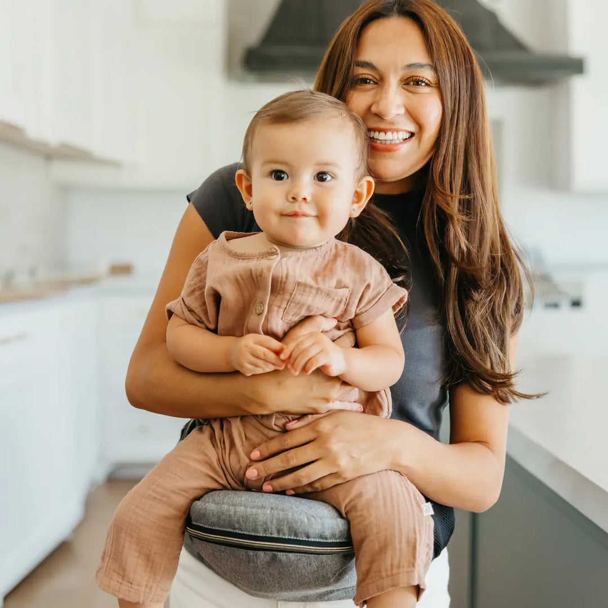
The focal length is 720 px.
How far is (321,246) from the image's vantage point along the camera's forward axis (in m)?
0.99

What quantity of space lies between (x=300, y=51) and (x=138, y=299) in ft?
5.14

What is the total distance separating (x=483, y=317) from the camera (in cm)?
117

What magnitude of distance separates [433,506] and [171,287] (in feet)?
1.74

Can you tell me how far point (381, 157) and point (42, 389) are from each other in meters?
1.86

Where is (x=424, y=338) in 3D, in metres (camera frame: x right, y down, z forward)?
(0.20, 0.06, 1.17)

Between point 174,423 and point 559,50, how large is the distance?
3086mm

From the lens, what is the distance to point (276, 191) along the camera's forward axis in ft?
3.04

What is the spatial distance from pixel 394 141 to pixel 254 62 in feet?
9.61

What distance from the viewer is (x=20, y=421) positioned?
2377mm

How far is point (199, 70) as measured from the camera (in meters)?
3.87

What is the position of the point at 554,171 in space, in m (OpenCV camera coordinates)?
(1.54, -0.81, 4.43)

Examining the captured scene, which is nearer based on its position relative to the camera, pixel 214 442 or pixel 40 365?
pixel 214 442

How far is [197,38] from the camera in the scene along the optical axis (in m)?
3.87

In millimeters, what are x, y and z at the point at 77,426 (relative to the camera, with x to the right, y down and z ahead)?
(-946, 511, 3021)

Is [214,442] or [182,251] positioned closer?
[214,442]

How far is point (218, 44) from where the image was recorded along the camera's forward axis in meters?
3.88

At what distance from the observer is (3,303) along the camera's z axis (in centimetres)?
221

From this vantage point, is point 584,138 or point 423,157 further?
point 584,138

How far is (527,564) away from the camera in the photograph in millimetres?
1284

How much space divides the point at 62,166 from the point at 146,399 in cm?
316

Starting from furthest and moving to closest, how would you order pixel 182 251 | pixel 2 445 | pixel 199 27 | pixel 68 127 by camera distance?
pixel 199 27 > pixel 68 127 > pixel 2 445 > pixel 182 251

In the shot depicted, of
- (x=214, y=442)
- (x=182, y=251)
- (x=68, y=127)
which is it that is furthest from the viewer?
(x=68, y=127)
